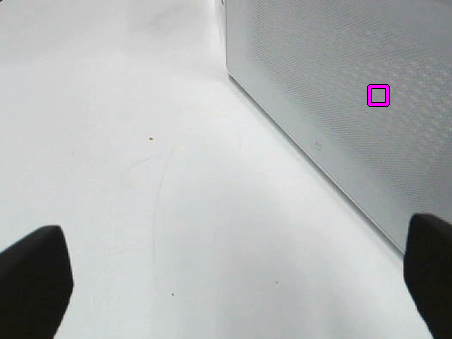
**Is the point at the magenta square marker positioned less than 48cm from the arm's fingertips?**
yes

